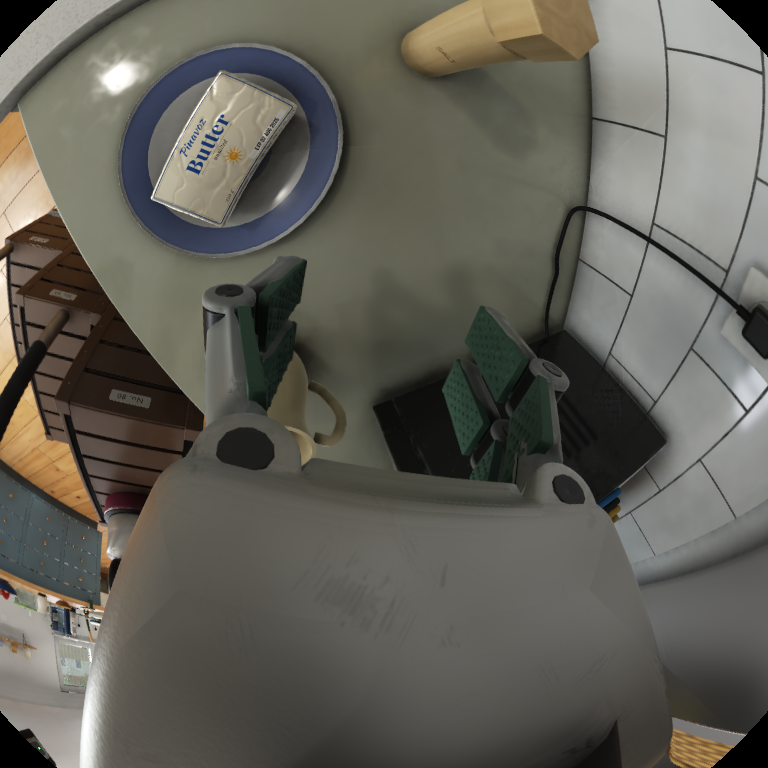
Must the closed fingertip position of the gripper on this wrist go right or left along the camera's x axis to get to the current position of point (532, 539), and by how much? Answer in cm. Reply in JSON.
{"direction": "right", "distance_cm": 2.2}

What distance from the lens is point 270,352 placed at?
10.9 cm

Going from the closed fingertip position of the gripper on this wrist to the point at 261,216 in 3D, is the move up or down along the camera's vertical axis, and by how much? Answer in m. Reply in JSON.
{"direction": "up", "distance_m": 0.119}

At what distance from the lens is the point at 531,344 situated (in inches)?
17.03

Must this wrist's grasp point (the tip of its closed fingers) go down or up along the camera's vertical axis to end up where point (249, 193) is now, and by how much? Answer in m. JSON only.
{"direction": "up", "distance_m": 0.136}

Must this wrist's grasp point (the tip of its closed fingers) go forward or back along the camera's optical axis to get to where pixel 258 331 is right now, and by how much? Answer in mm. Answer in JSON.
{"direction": "back", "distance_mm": 41}

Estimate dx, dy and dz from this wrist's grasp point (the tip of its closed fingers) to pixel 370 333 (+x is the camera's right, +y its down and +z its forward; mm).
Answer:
(-15, -41, 218)

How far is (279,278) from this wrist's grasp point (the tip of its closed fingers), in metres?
0.052

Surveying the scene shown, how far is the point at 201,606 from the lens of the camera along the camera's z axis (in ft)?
0.064

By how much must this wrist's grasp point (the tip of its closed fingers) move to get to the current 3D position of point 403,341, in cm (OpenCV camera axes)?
(2.4, -3.5, 24.3)

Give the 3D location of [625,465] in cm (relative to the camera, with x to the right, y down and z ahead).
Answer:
(29.5, 9.9, 28.0)

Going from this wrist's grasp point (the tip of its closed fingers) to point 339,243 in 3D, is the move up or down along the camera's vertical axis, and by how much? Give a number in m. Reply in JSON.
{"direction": "up", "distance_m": 0.113}

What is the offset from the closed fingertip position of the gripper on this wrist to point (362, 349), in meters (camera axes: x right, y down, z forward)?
(-0.025, -0.024, 0.230)

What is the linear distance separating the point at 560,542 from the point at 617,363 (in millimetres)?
456

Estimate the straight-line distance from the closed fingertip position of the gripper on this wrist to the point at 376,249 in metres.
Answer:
0.185

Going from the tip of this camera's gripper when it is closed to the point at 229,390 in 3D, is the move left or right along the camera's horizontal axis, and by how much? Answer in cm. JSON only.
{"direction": "left", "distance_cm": 2.8}

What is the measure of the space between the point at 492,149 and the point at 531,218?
103mm

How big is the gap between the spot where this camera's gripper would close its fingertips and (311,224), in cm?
17.6

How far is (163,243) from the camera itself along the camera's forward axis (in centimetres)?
18.2

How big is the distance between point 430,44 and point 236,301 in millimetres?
225
